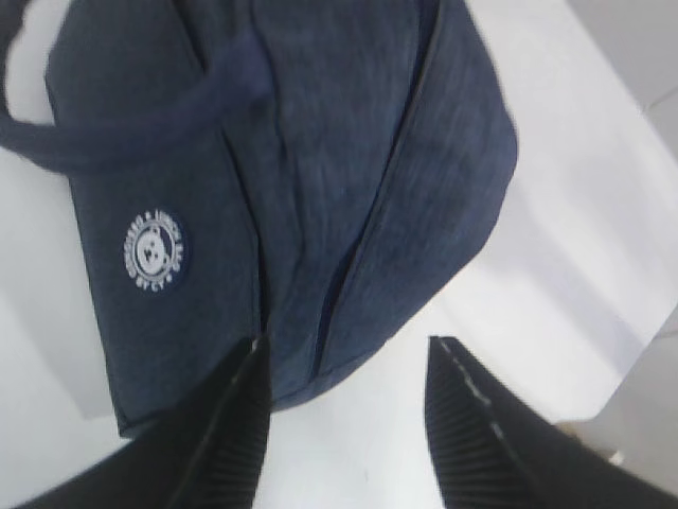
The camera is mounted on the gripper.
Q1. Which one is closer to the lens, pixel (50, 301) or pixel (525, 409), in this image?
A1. Should be pixel (525, 409).

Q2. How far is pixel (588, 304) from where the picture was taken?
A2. 48.9 centimeters or so.

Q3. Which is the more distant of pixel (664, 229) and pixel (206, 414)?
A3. Pixel (664, 229).

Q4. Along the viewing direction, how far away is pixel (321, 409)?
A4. Roughly 33.3 centimeters.

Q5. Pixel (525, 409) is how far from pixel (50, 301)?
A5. About 27.2 centimeters apart.

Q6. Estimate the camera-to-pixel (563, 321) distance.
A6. Roughly 46.4 centimeters from the viewpoint.

